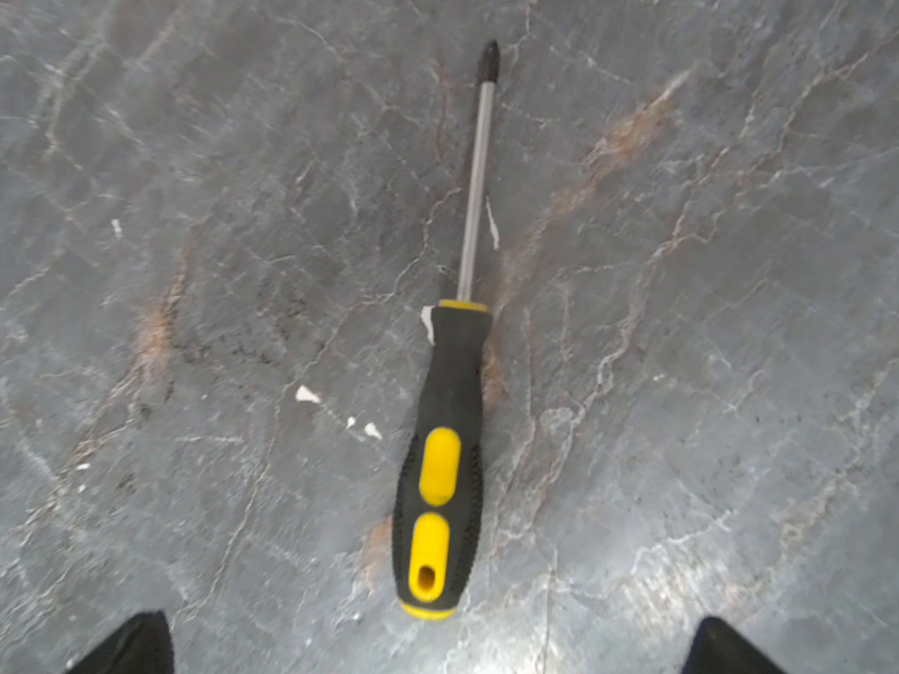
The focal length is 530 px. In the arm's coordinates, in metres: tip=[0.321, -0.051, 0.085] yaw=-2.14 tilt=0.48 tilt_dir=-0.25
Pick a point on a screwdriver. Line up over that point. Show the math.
Screwdriver: pixel (437, 510)
Spot straight below the gripper: (457, 527)
Offset right in the picture ≈ -0.005 m
Offset up in the picture ≈ 0.004 m
Picture right, in the arm's axes = (cos(yaw), sin(yaw)) = (cos(-2.14), sin(-2.14)) = (-0.539, -0.842)
Picture up, in the arm's axes = (-sin(yaw), cos(yaw)) = (0.842, -0.539)
Move = offset right · picture right + offset up · picture up = -0.005 · (-0.539, -0.842) + 0.004 · (0.842, -0.539) = (0.006, 0.002) m
New position = tip + move = (0.321, -0.051) + (0.006, 0.002) = (0.327, -0.049) m
Distance to move = √(0.006² + 0.002²) = 0.006 m
Already lined up (within 0.02 m)? 0.006 < 0.02, so yes
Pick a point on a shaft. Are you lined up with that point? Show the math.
Shaft: pixel (490, 51)
Spot straight below the gripper: (457, 527)
Offset right in the picture ≈ 0.009 m
Offset up in the picture ≈ 0.129 m
Picture right, in the arm's axes = (cos(yaw), sin(yaw)) = (cos(-2.14), sin(-2.14)) = (-0.539, -0.842)
Picture up, in the arm's axes = (-sin(yaw), cos(yaw)) = (0.842, -0.539)
Move = offset right · picture right + offset up · picture up = 0.009 · (-0.539, -0.842) + 0.129 · (0.842, -0.539) = (0.104, -0.077) m
New position = tip + move = (0.321, -0.051) + (0.104, -0.077) = (0.425, -0.128) m
Distance to move = √(0.104² + (-0.077)²) = 0.129 m
Lined up (within 0.02 m)? 0.129 ≥ 0.02, so no
